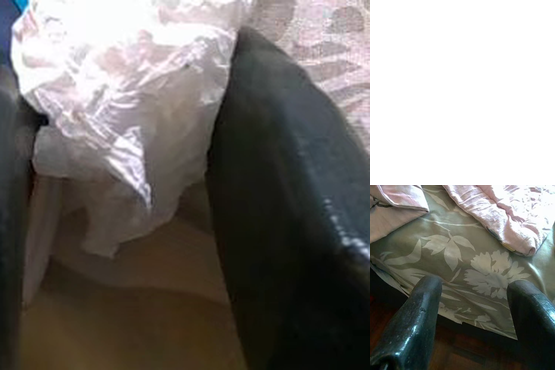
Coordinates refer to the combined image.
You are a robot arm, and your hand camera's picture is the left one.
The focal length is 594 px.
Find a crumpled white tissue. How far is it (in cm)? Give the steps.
Pixel: (130, 48)
Endpoints: (14, 38), (221, 99)
Size in the image = √((221 − 14)² + (99 − 38)²) = 216 px
Actual size ≈ 3.0 cm
Depth = focal length × actual size ÷ size in the image = 594 × 3.0 ÷ 216 = 8.2 cm
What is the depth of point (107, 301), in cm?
9.9
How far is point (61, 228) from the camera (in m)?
0.093
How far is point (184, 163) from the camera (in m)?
0.084
